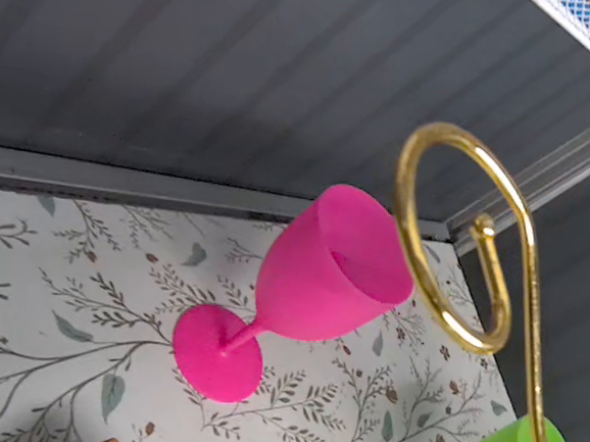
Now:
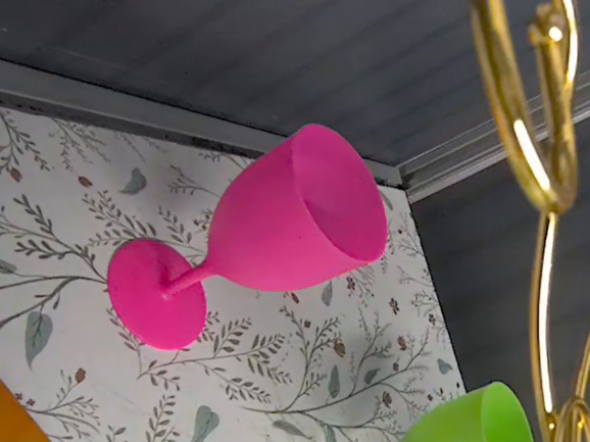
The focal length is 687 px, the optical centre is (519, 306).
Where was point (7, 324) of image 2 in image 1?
[86, 385]
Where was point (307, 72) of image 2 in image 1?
[346, 142]
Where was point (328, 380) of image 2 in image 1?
[381, 425]
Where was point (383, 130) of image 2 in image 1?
[426, 187]
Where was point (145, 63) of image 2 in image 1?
[201, 150]
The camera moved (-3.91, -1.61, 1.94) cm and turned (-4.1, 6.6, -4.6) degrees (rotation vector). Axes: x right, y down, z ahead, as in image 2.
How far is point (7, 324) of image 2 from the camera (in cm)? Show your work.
Match in image 1: (86, 385)
Lens distortion: small
Without the rotation = (86, 385) rotated by (4.1, -6.6, 4.6) degrees = (-35, 299)
Disparity in x = -35 - 7 = -42 px
Pixels from centre = -35 - 519 = -554 px
Depth = (focal length * move right - pixels from centre * move ahead) / disparity = (687 * (-3.91) - (-554) * 1.94) / (-42) = (-2686.17 - (-1074.76)) / (-42) = -1611.41 / (-42) = 38.4 cm
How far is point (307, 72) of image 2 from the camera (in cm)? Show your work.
Match in image 1: (346, 142)
Lens distortion: small, but non-square pixels can throw off triangulation
Depth: about 59.8 cm
